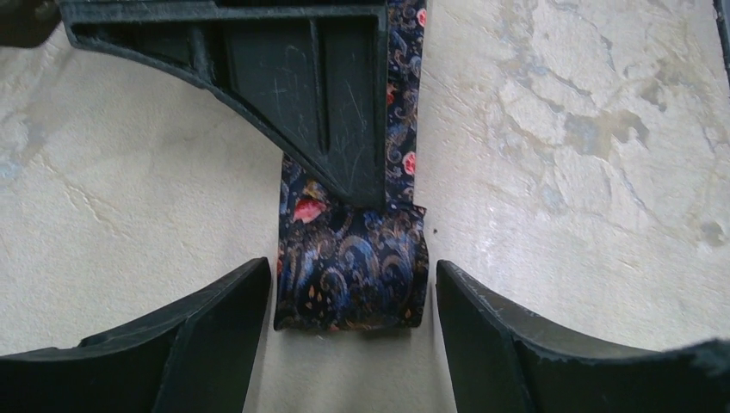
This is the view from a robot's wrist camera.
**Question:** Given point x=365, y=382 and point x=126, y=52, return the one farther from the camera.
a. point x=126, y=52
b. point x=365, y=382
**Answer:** b

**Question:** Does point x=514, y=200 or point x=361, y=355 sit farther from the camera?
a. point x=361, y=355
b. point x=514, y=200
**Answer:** b

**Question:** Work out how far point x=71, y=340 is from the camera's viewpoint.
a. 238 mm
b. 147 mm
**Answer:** b

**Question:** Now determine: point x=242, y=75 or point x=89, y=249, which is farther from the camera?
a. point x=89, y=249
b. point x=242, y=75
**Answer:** a

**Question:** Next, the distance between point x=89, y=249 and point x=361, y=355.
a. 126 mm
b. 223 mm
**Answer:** a

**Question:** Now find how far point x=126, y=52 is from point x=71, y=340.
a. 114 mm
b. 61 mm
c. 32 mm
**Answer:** a

